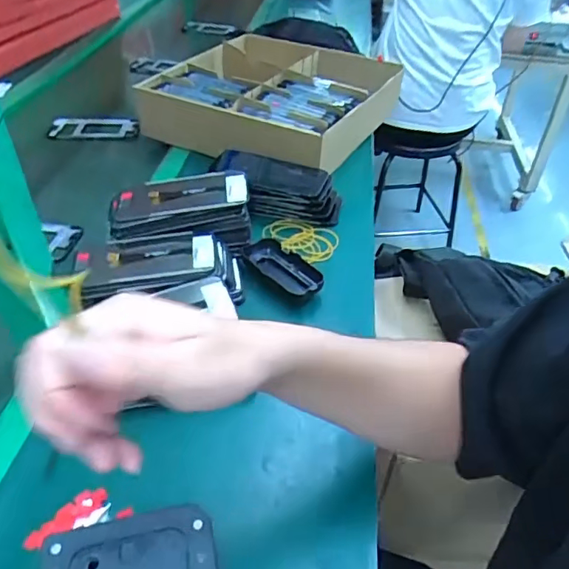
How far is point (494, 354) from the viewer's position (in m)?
0.374

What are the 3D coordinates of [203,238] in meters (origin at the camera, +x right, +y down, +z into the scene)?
(-0.094, -0.053, 0.595)

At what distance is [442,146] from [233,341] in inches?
62.29

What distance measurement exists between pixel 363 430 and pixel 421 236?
157.7cm

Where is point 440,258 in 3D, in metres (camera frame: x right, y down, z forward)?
(0.189, -0.032, 0.623)

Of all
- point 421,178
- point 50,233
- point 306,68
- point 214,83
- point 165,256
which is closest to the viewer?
point 165,256

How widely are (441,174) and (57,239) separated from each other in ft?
5.756

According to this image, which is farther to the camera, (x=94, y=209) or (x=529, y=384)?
(x=94, y=209)

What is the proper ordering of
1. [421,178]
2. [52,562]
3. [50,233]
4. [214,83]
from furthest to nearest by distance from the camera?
[421,178] → [214,83] → [50,233] → [52,562]

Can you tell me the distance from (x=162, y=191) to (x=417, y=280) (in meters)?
0.345

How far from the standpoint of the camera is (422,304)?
0.672 m

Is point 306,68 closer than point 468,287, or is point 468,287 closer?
point 468,287

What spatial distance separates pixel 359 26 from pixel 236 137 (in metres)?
1.321

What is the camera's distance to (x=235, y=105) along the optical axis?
84.6cm

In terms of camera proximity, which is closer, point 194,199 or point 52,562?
point 52,562

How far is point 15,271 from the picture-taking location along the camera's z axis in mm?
437

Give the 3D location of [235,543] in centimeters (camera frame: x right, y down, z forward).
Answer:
(-3.9, 20.3, 40.4)

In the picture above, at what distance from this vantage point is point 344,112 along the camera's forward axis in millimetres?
840

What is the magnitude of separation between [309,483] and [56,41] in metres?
1.387

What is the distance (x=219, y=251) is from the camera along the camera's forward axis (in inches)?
23.34

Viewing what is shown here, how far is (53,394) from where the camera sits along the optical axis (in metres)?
0.228

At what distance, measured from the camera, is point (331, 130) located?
0.789 meters

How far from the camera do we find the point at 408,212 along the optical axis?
2.222 meters
